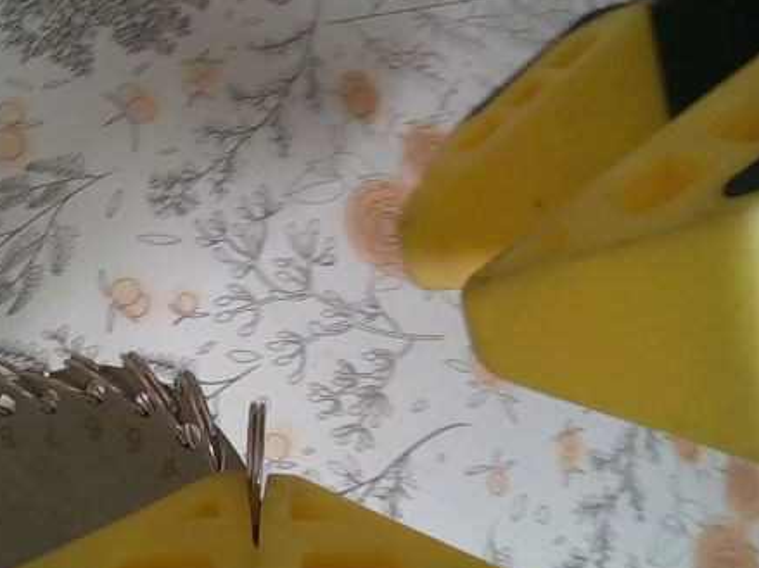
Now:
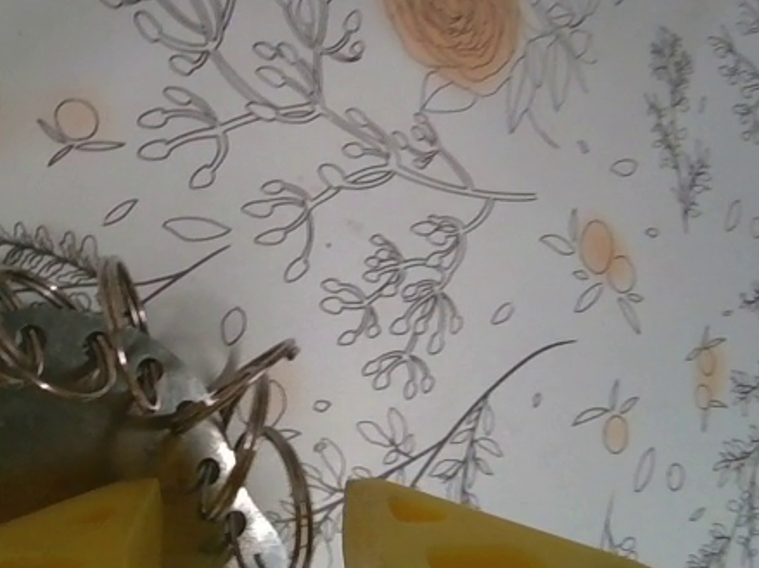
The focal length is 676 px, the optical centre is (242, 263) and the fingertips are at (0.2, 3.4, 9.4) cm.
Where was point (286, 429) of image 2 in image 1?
[288, 461]
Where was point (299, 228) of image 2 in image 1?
[297, 356]
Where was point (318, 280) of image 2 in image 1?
[307, 384]
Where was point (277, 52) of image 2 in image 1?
[287, 263]
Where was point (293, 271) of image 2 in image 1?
[293, 379]
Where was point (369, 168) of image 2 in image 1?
[337, 323]
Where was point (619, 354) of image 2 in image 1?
[501, 434]
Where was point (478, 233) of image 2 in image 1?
[404, 359]
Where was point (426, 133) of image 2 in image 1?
[371, 303]
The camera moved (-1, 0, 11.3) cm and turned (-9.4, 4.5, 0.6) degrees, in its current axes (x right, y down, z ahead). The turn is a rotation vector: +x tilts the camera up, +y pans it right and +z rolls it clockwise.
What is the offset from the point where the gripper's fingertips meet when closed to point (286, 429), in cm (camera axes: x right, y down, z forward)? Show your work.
In image 1: (288, 461)
Lens distortion: small
Without the rotation = (288, 461) rotated by (9.4, -4.5, -0.6) degrees = (236, 345)
Disparity in y = 345 - 429 = -84 px
Pixels from centre = 345 - 263 = 82 px
Depth = (focal length * move down - pixels from centre * move ahead) / disparity = (676 * 0 - 82 * 11.3) / (-84) = (0 - 926.6) / (-84) = -926.6 / (-84) = 11.0 cm
Right of the camera = (x - centre x) * depth / focal length = (286 - 242) * 11.0 / 676 = 0.7 cm
Down from the camera = (y - centre y) * depth / focal length = (429 - 263) * 11.0 / 676 = 2.7 cm
From the fingertips = (right, down, depth) - fingertips = (0.7, 2.7, 11.0) - (0.2, 3.4, 9.4) = (0.5, -0.7, 1.6) cm
Between the fingers? no
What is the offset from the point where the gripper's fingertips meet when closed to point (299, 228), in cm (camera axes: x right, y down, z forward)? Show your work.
In image 1: (297, 356)
Lens distortion: small
Without the rotation = (297, 356) rotated by (9.4, -4.5, -0.6) degrees = (244, 244)
Disparity in x = 244 - 299 = -55 px
Pixels from centre = 244 - 242 = 2 px
Depth = (focal length * move right - pixels from centre * move ahead) / disparity = (676 * (-1) - 2 * 11.3) / (-55) = (-676 - 22.6) / (-55) = -698.6 / (-55) = 12.7 cm
Right of the camera = (x - centre x) * depth / focal length = (299 - 242) * 12.7 / 676 = 1.1 cm
Down from the camera = (y - centre y) * depth / focal length = (228 - 263) * 12.7 / 676 = -0.7 cm
From the fingertips = (right, down, depth) - fingertips = (1.1, -0.7, 12.7) - (0.2, 3.4, 9.4) = (0.9, -4.1, 3.3) cm
Between the fingers? no
